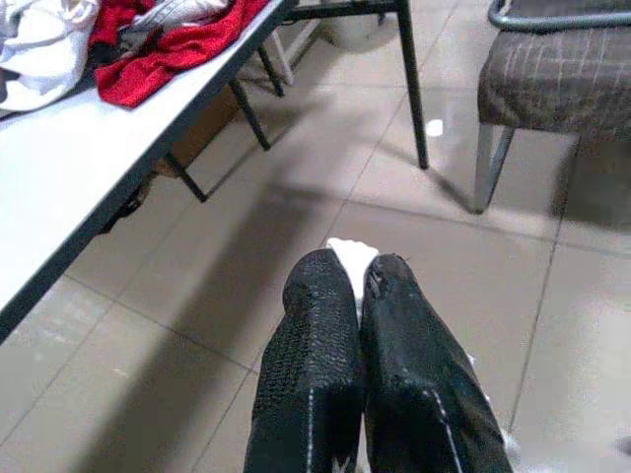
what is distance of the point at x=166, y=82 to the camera 376 mm
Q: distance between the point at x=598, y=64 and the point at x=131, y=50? 683 mm
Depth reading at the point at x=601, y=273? 861 mm
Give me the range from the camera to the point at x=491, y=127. 794 mm
